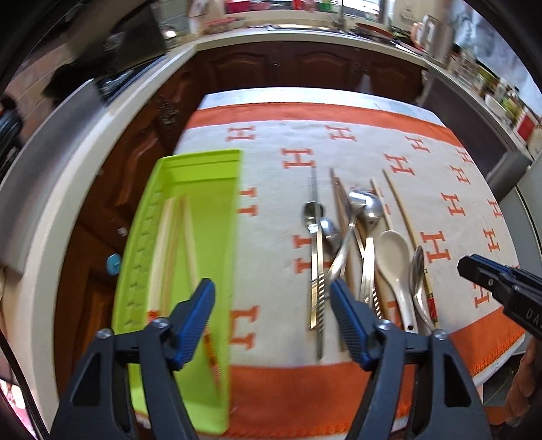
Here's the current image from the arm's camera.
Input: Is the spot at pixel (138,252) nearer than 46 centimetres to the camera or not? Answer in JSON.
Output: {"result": true}
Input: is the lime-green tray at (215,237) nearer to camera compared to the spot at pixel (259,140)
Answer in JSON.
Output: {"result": true}
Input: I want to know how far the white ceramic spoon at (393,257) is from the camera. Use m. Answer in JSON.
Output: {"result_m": 0.203}
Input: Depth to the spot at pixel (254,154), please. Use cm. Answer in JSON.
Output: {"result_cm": 30.4}
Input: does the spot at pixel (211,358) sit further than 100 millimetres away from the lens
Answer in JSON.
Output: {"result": true}
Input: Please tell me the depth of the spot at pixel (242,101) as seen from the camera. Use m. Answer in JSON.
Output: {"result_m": 0.401}
